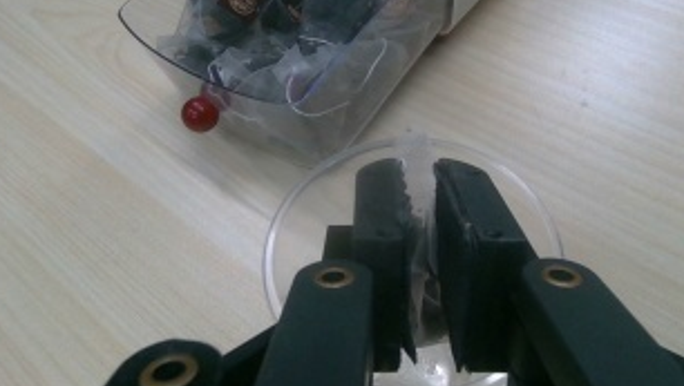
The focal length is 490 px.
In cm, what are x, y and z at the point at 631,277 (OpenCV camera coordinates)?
(12.6, 3.7, 20.6)

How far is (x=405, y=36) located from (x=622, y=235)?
14.1cm

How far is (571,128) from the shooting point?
0.253 metres

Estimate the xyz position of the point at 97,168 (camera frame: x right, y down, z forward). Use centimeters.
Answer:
(-13.1, -1.4, 27.0)

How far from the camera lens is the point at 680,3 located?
0.298 m

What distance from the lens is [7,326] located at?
0.735 feet

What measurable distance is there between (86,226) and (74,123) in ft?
0.252

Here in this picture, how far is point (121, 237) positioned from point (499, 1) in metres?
0.271

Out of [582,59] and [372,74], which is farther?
[582,59]

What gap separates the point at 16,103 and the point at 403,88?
0.780 feet

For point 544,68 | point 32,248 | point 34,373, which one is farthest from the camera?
point 544,68

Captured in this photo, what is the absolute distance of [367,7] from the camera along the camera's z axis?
0.245m

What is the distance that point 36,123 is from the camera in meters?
0.295

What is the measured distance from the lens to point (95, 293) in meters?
0.228

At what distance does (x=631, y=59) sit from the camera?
0.903ft

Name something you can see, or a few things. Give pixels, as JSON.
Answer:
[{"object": "pale translucent sachet", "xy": [416, 222]}, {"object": "clear round dish", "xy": [291, 222]}]

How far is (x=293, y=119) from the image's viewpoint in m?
0.210

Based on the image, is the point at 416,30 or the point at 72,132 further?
the point at 72,132
